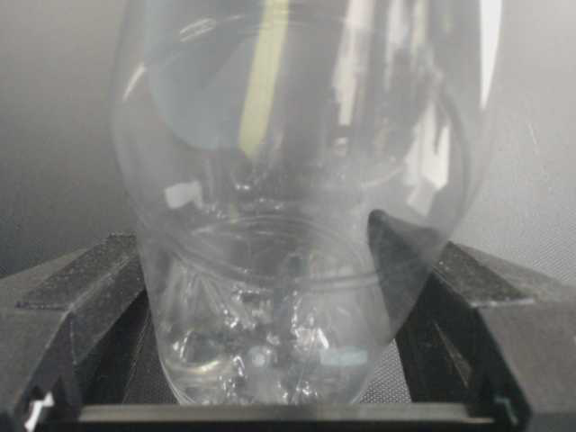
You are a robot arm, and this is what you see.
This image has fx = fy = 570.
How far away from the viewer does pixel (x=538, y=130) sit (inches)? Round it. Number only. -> 8
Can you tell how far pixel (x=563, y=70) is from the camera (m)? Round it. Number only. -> 0.20
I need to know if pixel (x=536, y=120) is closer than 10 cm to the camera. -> No.
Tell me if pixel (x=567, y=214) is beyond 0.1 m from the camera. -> Yes.
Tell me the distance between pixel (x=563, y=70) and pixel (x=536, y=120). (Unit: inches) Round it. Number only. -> 1
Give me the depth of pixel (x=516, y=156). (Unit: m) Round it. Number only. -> 0.19
